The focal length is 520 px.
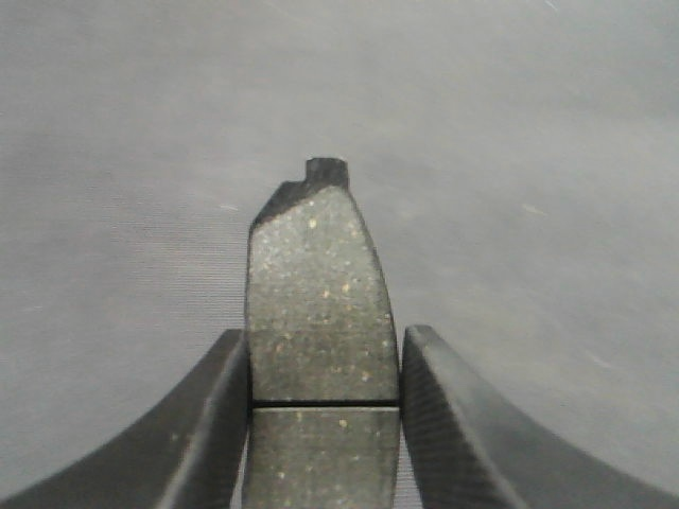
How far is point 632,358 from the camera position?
403 mm

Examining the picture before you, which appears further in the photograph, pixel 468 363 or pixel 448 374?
pixel 468 363

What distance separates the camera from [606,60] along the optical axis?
0.672 meters

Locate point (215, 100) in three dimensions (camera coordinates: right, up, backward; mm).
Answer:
(-115, 135, -540)

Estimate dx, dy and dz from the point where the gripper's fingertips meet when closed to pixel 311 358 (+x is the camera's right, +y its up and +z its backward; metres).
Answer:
(-0.004, 0.000, -0.001)

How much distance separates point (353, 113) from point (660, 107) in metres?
0.372

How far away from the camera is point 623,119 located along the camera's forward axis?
59.6 centimetres

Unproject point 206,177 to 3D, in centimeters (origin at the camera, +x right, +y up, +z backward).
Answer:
(-10.9, 4.9, -47.1)

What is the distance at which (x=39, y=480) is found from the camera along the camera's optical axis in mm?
310

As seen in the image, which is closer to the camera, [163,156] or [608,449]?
[608,449]

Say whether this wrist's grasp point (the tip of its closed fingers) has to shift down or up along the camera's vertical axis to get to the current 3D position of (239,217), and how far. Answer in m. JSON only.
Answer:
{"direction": "up", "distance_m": 0.042}

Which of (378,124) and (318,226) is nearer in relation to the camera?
(318,226)

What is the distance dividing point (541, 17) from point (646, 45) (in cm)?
14.4

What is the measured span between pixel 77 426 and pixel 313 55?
0.452 m

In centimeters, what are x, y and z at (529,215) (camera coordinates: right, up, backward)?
(18.7, 1.4, -48.5)

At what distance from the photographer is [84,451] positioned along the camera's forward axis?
0.322 m

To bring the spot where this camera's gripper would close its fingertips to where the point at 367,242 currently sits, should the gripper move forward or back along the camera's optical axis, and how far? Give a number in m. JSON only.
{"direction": "forward", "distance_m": 0.042}

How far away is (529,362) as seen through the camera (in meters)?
0.392

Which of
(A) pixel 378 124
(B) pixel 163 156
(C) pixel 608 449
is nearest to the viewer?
(C) pixel 608 449

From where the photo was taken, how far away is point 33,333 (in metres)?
0.365

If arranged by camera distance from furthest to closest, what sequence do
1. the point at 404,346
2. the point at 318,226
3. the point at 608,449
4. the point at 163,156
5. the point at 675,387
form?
the point at 163,156, the point at 675,387, the point at 608,449, the point at 318,226, the point at 404,346

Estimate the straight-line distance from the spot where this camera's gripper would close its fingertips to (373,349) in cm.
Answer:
1.1

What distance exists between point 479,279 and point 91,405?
0.990 feet

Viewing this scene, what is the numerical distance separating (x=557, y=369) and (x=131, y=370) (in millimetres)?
306

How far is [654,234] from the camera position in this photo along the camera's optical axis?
488 mm

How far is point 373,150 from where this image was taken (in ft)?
1.700

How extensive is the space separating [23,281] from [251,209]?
0.590ft
